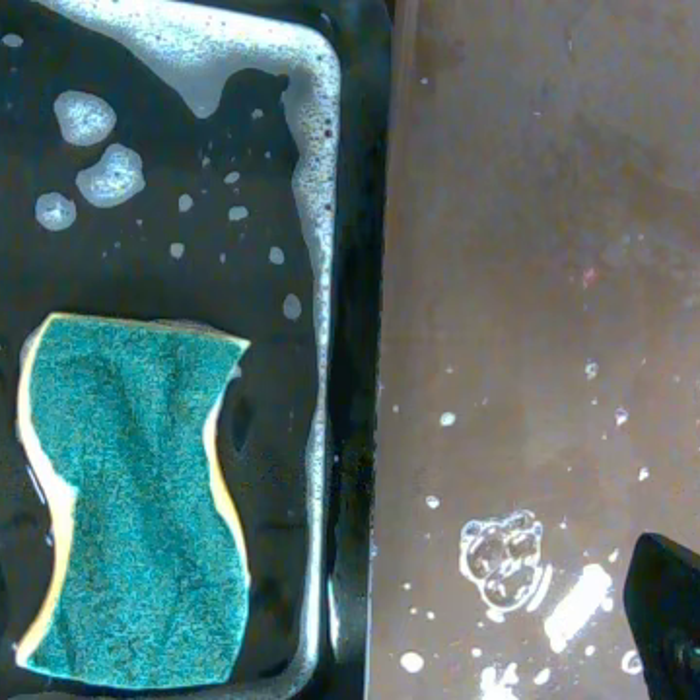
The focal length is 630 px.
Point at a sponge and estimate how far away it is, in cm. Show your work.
Location: (139, 623)
Edges: (46, 501), (231, 502)
Apparent size = sqrt((231 - 46)^2 + (502 - 501)^2) = 185 px
Real size: about 6.3 cm
Distance = focal length * real size / apparent size = 630 * 6.3 / 185 = 21.5 cm
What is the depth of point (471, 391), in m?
0.27
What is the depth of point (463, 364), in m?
0.27
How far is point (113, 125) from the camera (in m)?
0.23
